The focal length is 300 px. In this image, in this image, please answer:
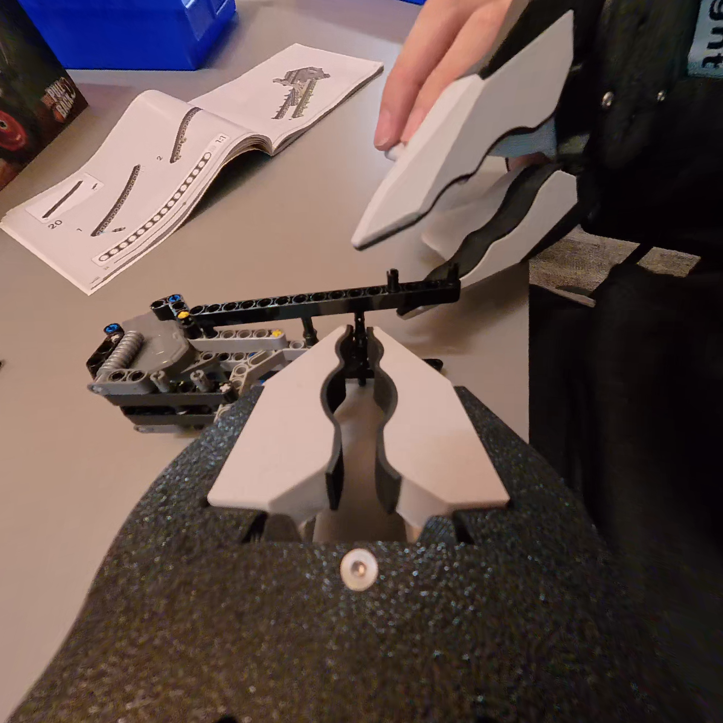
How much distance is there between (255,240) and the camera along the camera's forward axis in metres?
0.230

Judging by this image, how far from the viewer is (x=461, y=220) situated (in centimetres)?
16.2

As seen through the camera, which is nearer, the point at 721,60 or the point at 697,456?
the point at 721,60

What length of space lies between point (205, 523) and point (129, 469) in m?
0.134

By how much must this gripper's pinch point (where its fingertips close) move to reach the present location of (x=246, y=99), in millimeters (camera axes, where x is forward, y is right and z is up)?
(163, -120, 258)

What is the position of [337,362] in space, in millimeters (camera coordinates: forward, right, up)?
(108, -9, 0)

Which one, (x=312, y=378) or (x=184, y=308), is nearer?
(x=312, y=378)

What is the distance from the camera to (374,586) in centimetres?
4.9

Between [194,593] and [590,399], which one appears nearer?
[194,593]

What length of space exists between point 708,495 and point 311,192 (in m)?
0.310

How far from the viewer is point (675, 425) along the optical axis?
0.530 feet

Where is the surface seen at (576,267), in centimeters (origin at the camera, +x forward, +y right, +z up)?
(116.9, 82.8, 36.2)

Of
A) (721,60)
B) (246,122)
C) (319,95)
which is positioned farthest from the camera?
(319,95)

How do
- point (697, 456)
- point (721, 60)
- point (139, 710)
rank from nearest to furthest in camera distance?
point (139, 710), point (721, 60), point (697, 456)

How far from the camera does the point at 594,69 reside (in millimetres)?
115

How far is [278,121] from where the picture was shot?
0.295m

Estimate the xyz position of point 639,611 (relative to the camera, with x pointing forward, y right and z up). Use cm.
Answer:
(13.2, 12.1, -10.8)

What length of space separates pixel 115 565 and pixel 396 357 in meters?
0.089

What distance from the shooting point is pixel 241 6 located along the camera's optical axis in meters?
0.442

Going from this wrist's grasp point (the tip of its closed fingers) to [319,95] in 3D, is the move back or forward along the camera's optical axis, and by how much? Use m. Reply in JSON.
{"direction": "forward", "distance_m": 0.167}

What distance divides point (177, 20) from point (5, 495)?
446 mm

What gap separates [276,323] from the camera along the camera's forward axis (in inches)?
7.72

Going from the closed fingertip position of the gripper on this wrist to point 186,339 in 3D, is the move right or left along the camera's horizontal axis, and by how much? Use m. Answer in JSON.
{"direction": "left", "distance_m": 0.079}

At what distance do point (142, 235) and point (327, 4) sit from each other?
0.493 meters

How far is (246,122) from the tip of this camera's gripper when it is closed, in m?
0.282

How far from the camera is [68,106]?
0.990 ft

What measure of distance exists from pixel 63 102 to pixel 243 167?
0.206m
